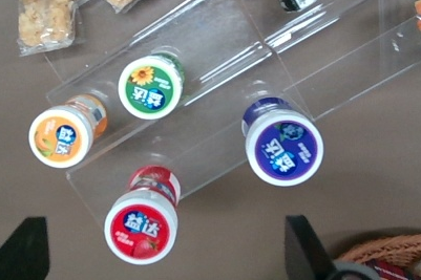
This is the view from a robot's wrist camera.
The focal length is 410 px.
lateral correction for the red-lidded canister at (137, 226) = Left
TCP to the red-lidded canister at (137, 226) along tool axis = 0.14 m
